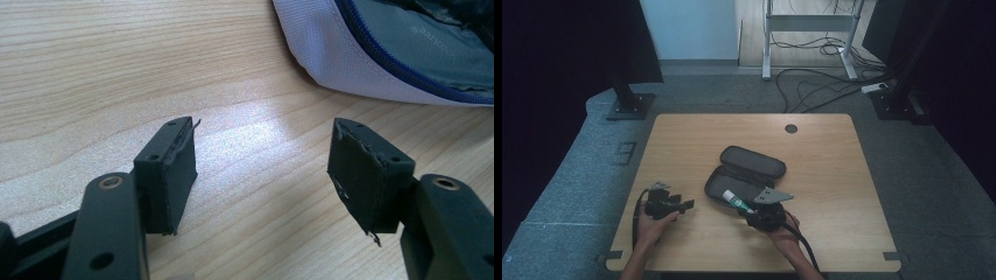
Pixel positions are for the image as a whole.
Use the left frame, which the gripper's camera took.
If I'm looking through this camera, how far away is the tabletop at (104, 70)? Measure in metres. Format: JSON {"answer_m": 0.112}
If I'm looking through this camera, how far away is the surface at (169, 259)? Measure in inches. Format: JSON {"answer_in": 3.6}
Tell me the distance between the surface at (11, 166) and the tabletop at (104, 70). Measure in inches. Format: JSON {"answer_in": 2.0}
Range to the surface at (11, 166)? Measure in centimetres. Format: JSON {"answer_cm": 8.7}
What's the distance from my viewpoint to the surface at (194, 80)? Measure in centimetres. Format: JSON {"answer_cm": 12.4}
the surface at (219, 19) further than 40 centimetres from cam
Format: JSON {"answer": false}
